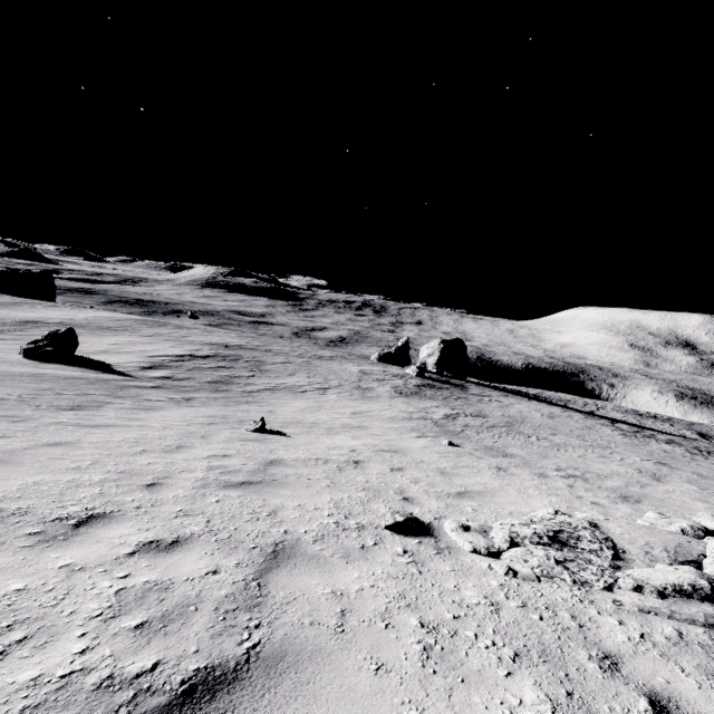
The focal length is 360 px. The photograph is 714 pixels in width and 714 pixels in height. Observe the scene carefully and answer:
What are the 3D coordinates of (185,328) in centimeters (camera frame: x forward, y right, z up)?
(5247, -2517, 418)

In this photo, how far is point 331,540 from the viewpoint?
424cm

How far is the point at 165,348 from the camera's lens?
33.0 m

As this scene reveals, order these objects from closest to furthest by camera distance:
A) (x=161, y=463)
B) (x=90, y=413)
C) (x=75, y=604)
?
(x=75, y=604), (x=161, y=463), (x=90, y=413)

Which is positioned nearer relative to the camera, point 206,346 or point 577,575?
point 577,575

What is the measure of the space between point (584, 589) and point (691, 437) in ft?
180

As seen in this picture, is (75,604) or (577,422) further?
(577,422)

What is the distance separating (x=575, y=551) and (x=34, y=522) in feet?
20.0

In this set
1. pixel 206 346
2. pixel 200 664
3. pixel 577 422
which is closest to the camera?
pixel 200 664

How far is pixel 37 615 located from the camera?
2412 millimetres

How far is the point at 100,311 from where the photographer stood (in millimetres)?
63750

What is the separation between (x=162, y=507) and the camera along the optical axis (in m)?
4.60

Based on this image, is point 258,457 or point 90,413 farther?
point 90,413

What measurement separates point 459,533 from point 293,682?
3128 millimetres

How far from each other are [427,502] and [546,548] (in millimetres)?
2270

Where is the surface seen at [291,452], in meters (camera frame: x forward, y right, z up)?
(9.20, -1.68, -2.46)

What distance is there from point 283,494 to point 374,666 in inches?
145

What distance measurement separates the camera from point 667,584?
3516 millimetres

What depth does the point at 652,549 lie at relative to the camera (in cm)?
438

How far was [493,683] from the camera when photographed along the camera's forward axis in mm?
2305

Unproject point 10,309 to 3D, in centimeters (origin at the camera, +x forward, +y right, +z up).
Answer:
(4916, -4770, 653)

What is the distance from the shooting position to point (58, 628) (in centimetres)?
232

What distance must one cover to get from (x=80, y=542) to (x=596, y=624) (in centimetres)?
477
